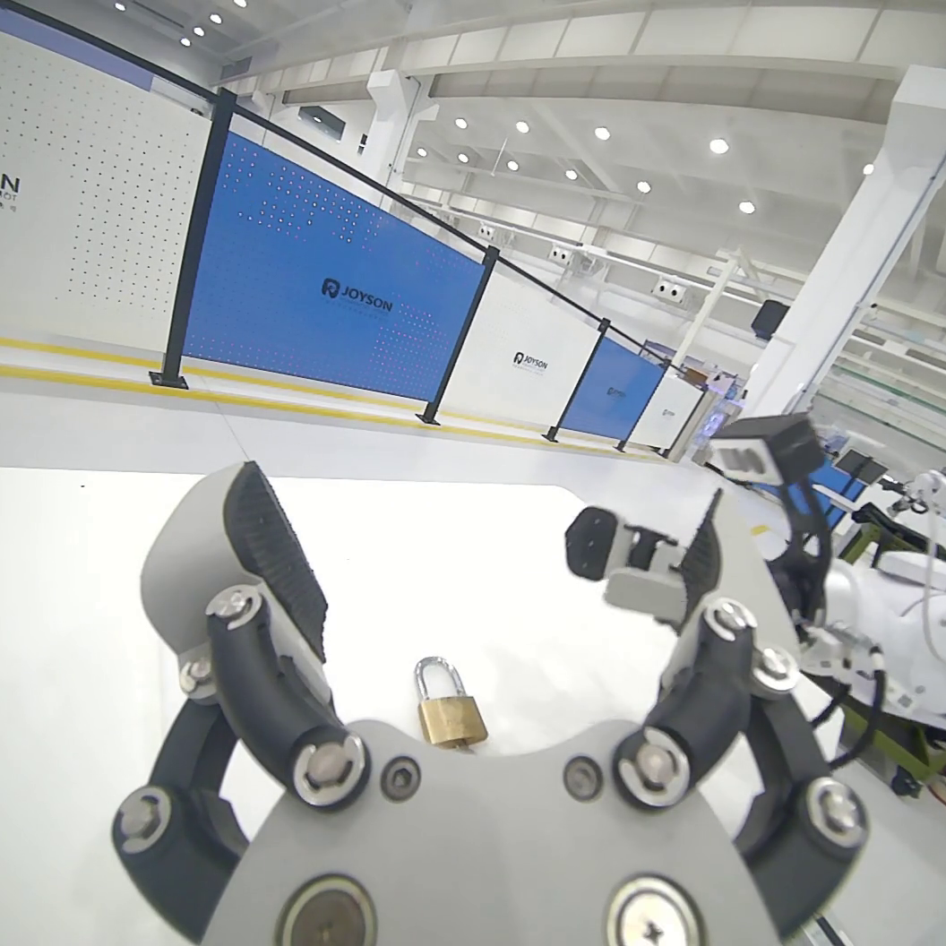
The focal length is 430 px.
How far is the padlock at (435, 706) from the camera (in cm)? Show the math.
Physical span ≈ 3.7 cm
Edges: (418, 713), (467, 694)
Span in pixels = √((467 − 418)² + (713 − 694)²) = 53 px
Distance = focal length × physical span / span in pixels = 430 × 3.7 / 53 = 30.0 cm
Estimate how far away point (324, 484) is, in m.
0.535
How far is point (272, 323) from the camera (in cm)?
198.9
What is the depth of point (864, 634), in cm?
26.0
